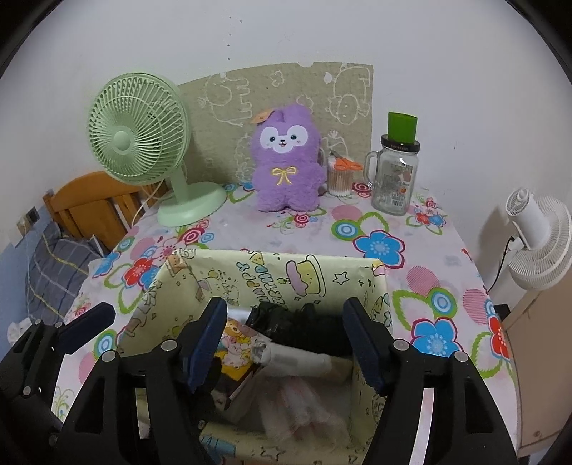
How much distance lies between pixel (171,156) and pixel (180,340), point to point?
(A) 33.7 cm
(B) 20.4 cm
A
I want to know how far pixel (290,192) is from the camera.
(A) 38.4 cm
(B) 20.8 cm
A
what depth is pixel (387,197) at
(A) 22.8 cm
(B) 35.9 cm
B
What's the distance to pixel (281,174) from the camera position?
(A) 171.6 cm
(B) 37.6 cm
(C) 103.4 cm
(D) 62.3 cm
B
